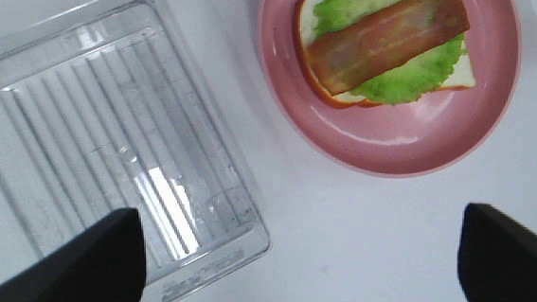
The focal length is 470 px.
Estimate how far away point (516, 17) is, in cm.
36.6
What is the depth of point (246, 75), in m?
0.362
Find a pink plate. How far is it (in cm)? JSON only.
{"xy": [413, 138], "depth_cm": 37.8}
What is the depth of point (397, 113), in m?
0.378
